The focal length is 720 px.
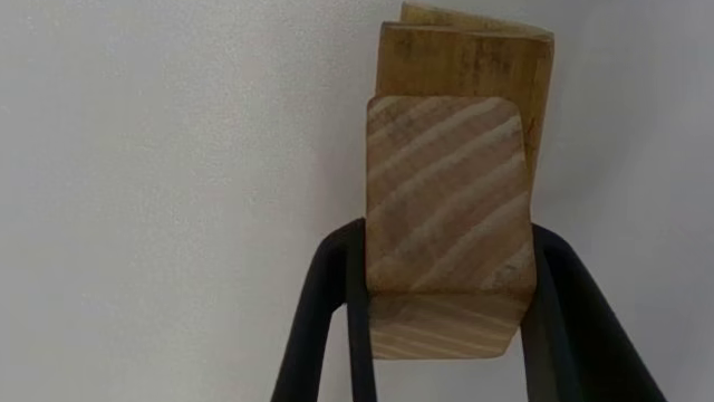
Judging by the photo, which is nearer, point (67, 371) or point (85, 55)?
point (85, 55)

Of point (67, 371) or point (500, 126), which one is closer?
point (500, 126)

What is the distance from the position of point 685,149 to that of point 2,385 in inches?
7.32

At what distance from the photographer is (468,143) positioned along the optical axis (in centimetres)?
11.2

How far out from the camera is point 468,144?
0.367 ft

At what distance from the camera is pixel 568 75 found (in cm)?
16.4

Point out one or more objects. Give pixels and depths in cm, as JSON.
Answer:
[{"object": "triangular building block", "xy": [447, 190], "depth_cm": 10.9}]

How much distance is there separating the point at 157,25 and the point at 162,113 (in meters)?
0.019

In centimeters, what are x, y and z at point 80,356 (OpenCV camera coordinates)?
(-7.3, 4.1, 19.1)

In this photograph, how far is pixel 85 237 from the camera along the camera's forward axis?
181mm

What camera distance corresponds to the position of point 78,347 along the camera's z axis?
0.624 feet

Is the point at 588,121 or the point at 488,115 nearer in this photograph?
the point at 488,115

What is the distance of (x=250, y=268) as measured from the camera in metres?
0.181

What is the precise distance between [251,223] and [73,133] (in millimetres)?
46

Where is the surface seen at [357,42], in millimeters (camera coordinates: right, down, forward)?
(0, -35, 165)

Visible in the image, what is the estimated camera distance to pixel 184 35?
0.167 meters

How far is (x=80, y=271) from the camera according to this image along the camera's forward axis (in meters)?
0.184
